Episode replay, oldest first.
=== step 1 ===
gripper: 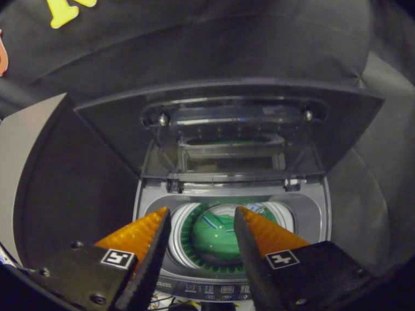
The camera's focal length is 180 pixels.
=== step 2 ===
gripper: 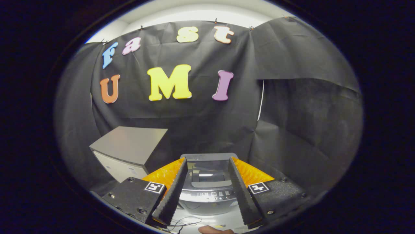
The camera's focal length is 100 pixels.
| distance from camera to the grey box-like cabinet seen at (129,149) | 29.6 cm |
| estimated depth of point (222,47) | 65.8 cm |
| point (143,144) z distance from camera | 35.1 cm |
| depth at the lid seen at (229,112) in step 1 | 15.4 cm |
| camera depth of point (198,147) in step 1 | 20.6 cm |
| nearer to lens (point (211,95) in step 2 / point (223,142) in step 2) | Point (211,95) in step 2 |
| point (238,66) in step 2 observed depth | 76.1 cm |
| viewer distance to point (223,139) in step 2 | 102.7 cm |
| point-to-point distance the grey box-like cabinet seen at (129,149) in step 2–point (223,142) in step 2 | 88.5 cm |
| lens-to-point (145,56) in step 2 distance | 58.3 cm |
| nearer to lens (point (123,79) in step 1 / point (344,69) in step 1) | Point (344,69) in step 1 |
